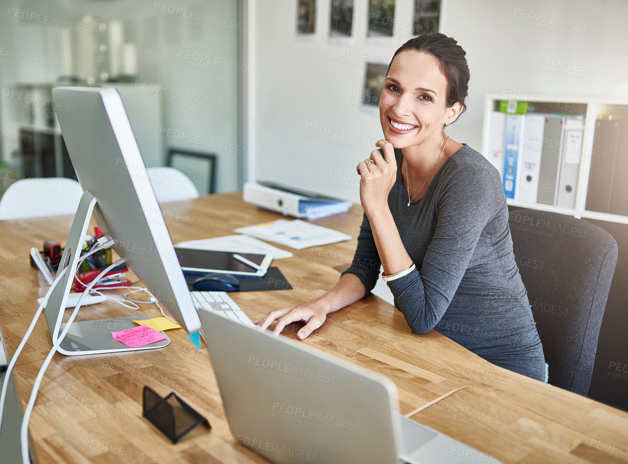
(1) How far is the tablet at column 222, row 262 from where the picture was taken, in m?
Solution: ~2.066 m
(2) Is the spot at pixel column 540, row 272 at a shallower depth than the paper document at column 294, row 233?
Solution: yes
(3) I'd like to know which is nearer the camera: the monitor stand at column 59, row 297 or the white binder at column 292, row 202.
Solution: the monitor stand
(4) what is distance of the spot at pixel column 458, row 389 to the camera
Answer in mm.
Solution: ~1490 mm
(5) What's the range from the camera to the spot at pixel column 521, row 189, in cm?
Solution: ~282.8 cm
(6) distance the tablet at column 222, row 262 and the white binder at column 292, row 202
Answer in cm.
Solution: ~58.9 cm
